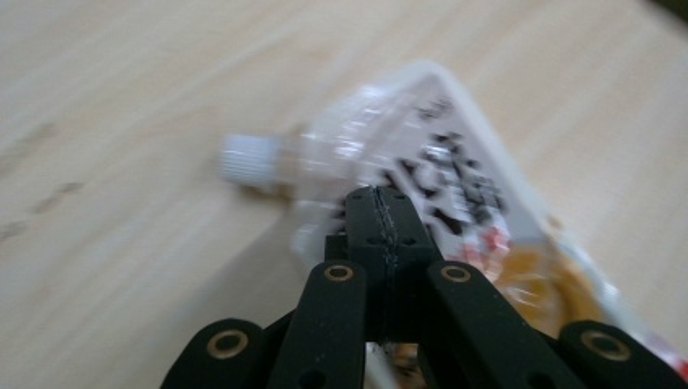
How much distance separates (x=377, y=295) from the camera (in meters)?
0.077

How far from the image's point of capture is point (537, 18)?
166 millimetres

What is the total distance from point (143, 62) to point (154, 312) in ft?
0.333

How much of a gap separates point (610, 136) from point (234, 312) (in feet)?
0.563

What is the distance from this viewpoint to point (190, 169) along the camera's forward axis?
13.7 centimetres

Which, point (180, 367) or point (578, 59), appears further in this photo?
point (578, 59)

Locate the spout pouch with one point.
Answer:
(438, 170)

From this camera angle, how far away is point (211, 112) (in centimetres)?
14.3

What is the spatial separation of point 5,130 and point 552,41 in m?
0.235

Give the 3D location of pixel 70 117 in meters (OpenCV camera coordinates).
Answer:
(-0.109, -0.031, 0.139)

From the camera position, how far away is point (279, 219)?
0.441 ft

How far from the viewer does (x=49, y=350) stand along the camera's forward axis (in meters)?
0.118

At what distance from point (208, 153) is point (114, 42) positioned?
0.066 meters

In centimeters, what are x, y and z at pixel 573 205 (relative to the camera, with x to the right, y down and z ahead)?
(9.4, 0.4, 14.4)

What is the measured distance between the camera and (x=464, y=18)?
16.3cm

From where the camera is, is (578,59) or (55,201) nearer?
(55,201)

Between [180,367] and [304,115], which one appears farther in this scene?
[304,115]

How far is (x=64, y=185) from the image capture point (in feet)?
0.434
